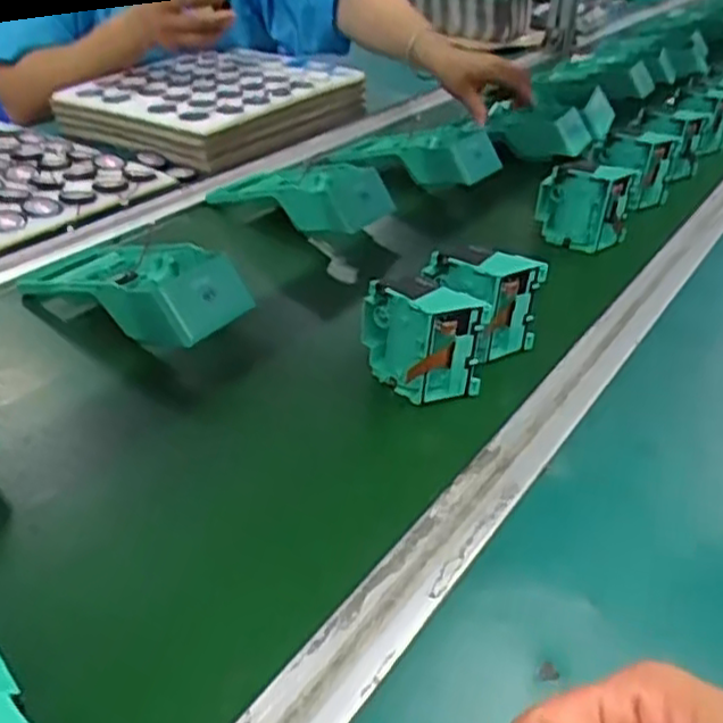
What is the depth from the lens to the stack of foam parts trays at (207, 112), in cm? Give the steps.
Edges: (54, 120), (365, 100)
Real span across the view ≈ 38.1 cm
Apparent span = sqrt((365 - 54)^2 + (120 - 100)^2) = 312 px
Focal length ≈ 760 px
Distance = focal length * real span / apparent span = 760 * 38.1 / 312 = 92.8 cm
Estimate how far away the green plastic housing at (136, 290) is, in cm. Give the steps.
Edges: (22, 294), (247, 287)
Real span across the view ≈ 17.2 cm
Apparent span = sqrt((247 - 22)^2 + (294 - 287)^2) = 225 px
Distance = focal length * real span / apparent span = 760 * 17.2 / 225 = 58.1 cm
